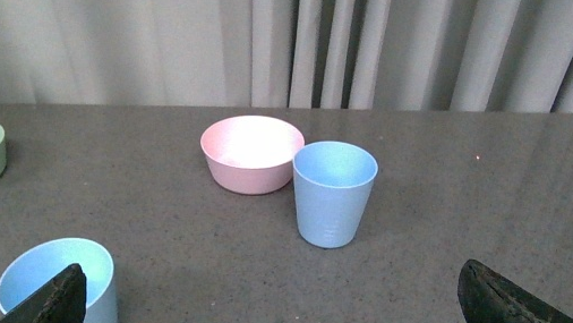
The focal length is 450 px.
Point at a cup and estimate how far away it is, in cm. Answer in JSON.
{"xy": [335, 172], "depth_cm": 45.3}
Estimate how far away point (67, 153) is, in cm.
60.1
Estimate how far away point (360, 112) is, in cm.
69.8
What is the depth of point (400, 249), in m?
0.438
